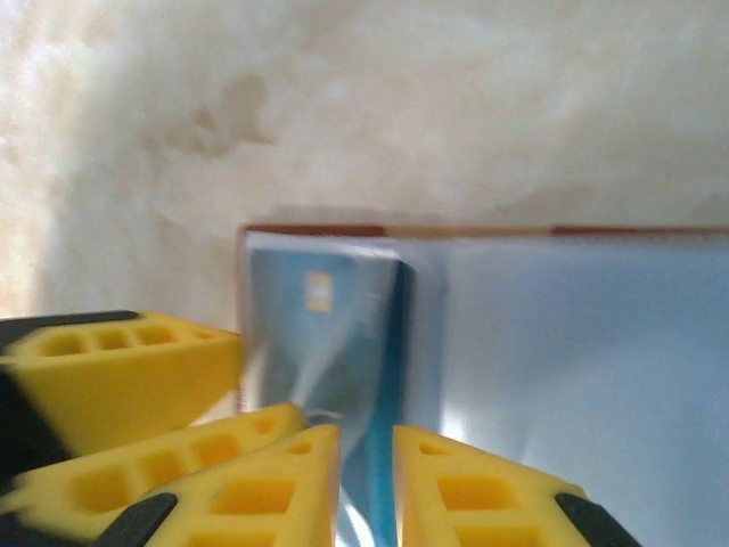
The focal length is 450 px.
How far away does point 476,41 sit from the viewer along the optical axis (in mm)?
111

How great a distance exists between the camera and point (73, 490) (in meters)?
0.085

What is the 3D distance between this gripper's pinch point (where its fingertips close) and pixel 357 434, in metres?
0.026

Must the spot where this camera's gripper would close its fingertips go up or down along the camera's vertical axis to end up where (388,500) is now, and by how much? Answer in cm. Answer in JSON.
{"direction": "down", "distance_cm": 2.2}

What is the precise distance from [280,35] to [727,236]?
13.6 cm

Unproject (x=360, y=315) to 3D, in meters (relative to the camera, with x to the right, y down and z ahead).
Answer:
(-0.001, 0.009, 0.116)

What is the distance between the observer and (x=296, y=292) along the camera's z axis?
12.8 cm

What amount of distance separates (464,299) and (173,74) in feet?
0.503

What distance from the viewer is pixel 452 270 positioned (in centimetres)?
10.6

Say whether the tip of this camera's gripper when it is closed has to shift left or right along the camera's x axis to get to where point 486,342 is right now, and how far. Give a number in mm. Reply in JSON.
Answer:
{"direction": "right", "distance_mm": 27}

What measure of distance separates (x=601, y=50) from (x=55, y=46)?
26.9 cm

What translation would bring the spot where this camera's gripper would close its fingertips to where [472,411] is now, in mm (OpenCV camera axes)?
(24, -4, 11)

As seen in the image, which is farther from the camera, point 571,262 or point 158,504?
point 571,262

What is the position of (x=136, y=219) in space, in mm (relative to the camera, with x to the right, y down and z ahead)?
(-103, -26, 200)

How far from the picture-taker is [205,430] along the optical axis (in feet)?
0.342

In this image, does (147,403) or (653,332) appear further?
(147,403)

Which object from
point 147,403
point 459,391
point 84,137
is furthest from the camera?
point 84,137

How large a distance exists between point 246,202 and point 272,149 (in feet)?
0.070

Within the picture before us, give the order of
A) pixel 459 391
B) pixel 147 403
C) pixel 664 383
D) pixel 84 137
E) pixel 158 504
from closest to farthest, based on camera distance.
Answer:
pixel 158 504
pixel 664 383
pixel 459 391
pixel 147 403
pixel 84 137

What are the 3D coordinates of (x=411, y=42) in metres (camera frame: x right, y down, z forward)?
(0.013, -0.064, 0.120)

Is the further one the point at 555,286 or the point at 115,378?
the point at 115,378

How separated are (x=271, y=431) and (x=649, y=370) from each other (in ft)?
0.278

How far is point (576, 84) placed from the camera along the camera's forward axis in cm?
9.9

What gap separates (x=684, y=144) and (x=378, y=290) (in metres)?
0.071

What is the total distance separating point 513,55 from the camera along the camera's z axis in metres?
0.106

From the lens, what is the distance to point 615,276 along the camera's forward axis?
0.087 meters

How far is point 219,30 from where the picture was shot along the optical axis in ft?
0.537
